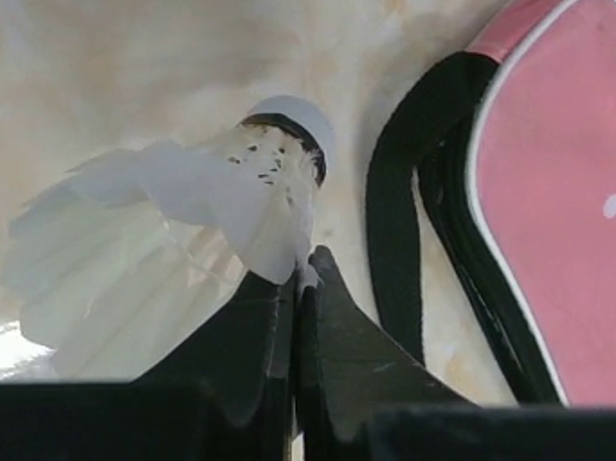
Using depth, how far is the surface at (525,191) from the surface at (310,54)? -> That's roughly 9.3 cm.
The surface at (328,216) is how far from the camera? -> About 24.2 cm from the camera.
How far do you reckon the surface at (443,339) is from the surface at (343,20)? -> It comes to 13.8 cm.
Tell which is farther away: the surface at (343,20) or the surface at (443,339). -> That would be the surface at (443,339).
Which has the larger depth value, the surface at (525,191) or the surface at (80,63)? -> Probably the surface at (525,191).
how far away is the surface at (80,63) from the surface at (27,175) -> 3.4 cm
